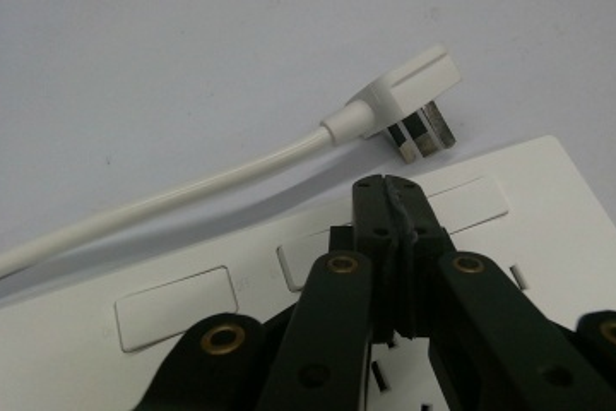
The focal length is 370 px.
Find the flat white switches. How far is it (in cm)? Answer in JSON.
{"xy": [464, 204], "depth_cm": 11.9}
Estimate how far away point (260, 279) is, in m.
0.103
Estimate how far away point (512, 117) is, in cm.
16.7
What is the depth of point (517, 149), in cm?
13.0
